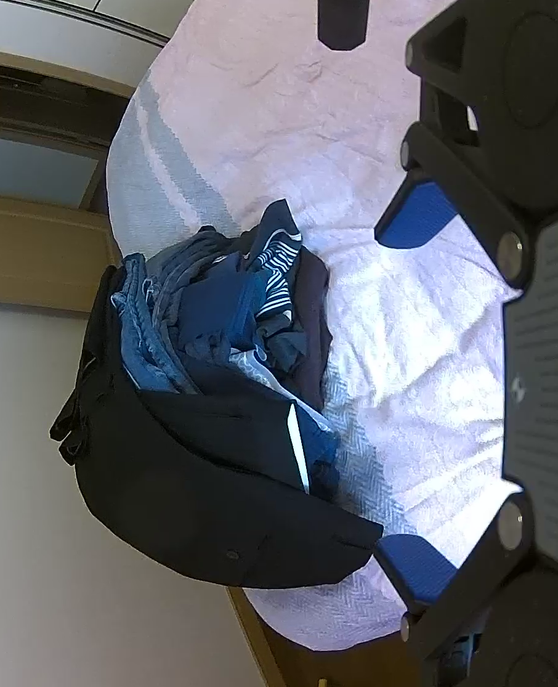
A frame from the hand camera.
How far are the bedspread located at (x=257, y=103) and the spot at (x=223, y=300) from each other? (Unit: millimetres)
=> 457
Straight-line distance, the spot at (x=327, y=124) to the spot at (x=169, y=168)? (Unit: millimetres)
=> 439
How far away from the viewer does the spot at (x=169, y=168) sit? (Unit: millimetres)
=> 965
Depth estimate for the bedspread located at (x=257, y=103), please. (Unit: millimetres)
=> 795
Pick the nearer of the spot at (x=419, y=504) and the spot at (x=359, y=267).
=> spot at (x=419, y=504)
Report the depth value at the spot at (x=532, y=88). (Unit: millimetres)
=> 52
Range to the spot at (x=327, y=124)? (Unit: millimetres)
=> 670
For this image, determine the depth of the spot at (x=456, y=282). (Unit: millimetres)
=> 487
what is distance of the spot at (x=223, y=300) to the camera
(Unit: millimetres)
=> 586
